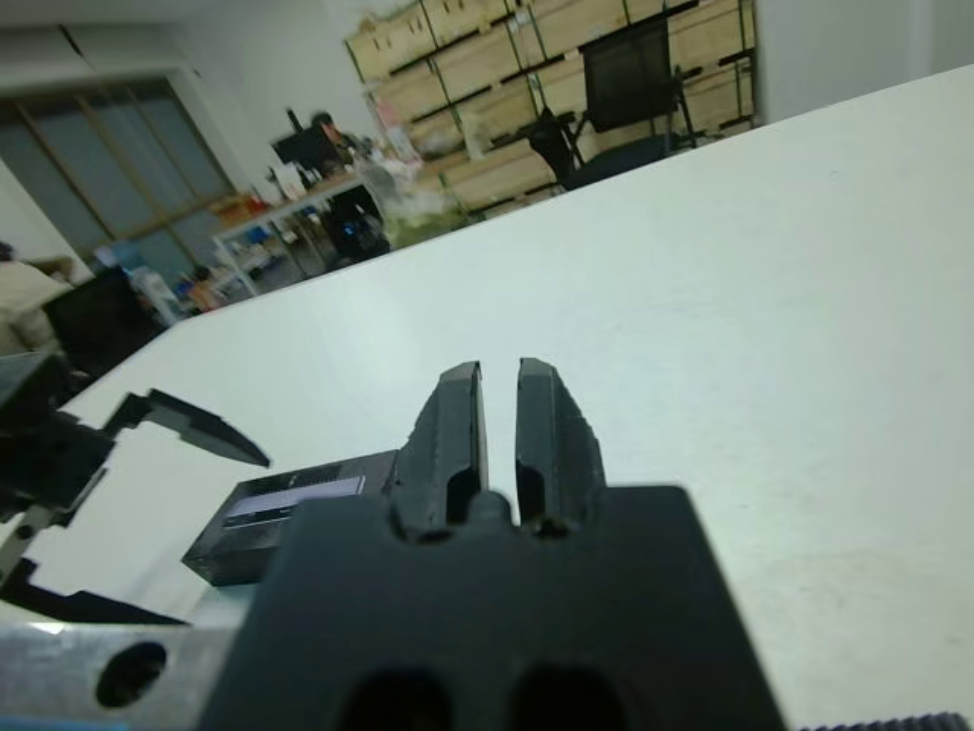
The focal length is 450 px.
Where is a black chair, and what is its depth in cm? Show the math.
Pixel: (632, 84)
Edge pixels: (531, 131), (681, 80)
Apparent span = √((681 − 531)² + (131 − 80)²) = 158 px
Physical span ≈ 69.2 cm
Depth = focal length × physical span ÷ apparent span = 450 × 69.2 ÷ 158 = 197.1 cm
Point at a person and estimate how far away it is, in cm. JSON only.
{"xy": [327, 139], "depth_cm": 343.5}
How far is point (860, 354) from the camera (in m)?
0.212
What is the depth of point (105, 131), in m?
3.610
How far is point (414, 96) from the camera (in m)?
2.586
